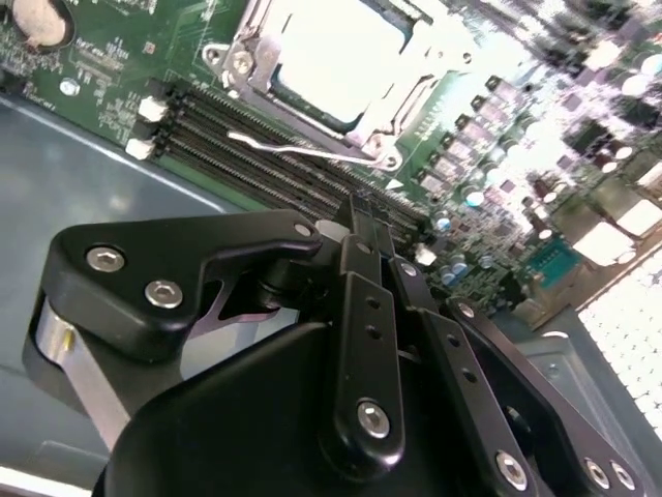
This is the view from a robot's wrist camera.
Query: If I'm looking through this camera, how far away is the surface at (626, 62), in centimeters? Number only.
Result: 17.3
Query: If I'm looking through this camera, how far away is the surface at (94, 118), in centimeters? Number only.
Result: 19.4
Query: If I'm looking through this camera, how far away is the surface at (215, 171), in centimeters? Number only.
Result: 20.6
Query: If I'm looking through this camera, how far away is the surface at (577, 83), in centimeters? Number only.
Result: 16.2
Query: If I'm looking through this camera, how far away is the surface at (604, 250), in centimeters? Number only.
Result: 19.3
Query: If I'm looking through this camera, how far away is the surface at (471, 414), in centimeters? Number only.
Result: 7.1
